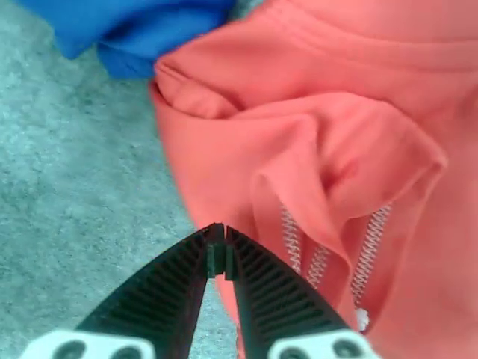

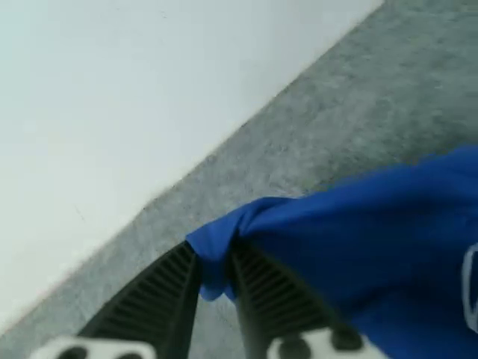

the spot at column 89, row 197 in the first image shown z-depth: 15.1 cm
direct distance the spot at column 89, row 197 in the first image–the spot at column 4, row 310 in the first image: 9.4 cm
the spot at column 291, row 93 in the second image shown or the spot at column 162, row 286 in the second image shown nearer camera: the spot at column 162, row 286 in the second image shown
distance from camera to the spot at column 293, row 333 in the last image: 8.0 cm
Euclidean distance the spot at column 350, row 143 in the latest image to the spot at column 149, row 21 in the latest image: 18.3 cm
